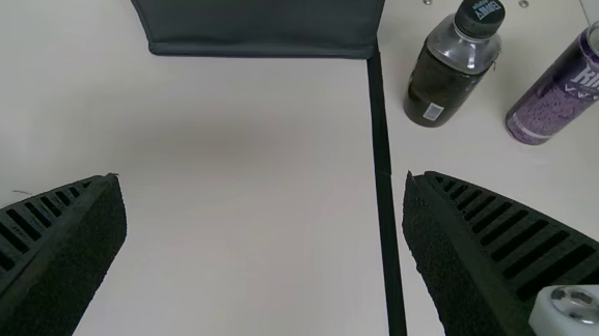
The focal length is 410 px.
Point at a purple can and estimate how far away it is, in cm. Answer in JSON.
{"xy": [573, 84], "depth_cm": 39.1}
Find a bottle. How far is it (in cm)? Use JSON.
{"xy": [454, 65], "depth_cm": 39.4}
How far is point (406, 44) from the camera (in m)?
0.558
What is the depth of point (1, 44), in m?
0.543
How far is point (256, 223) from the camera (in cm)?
44.5
